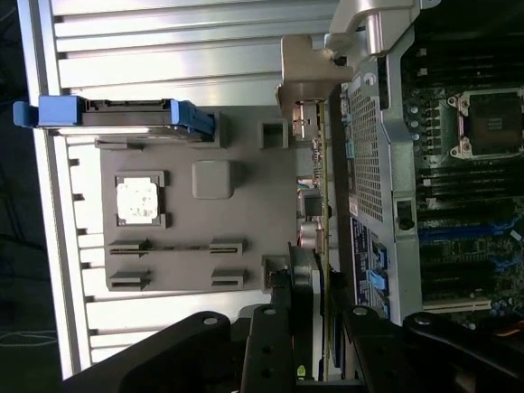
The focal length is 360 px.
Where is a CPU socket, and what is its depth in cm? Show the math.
Pixel: (494, 117)
Opposite edges: (490, 89), (494, 158)
Apparent span = √((494 - 490)² + (158 - 89)²) = 69 px
True span ≈ 7.5 cm
Distance from the camera = focal length · true span / apparent span = 360 · 7.5 / 69 = 39.1 cm
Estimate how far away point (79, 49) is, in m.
0.396
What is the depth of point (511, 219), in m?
0.392
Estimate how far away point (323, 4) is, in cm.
39.3
